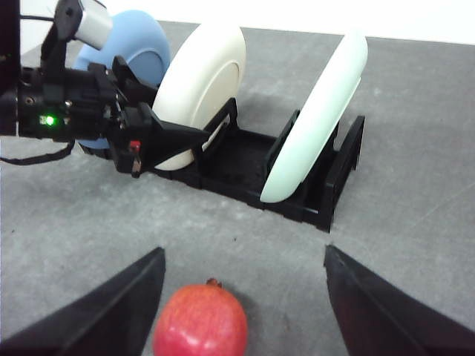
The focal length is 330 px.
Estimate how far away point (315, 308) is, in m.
0.33
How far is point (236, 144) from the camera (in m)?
0.49
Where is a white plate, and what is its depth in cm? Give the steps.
Location: (204, 82)
Edge pixels: (184, 124), (223, 23)
Apparent span = sqrt((223 - 184)^2 + (124 - 23)^2) = 108 px
Physical span: about 11.6 cm
Depth = focal length * physical span / apparent span = 330 * 11.6 / 108 = 35.4 cm
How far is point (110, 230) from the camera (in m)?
0.42
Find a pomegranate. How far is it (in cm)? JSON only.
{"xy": [201, 322], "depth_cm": 25.5}
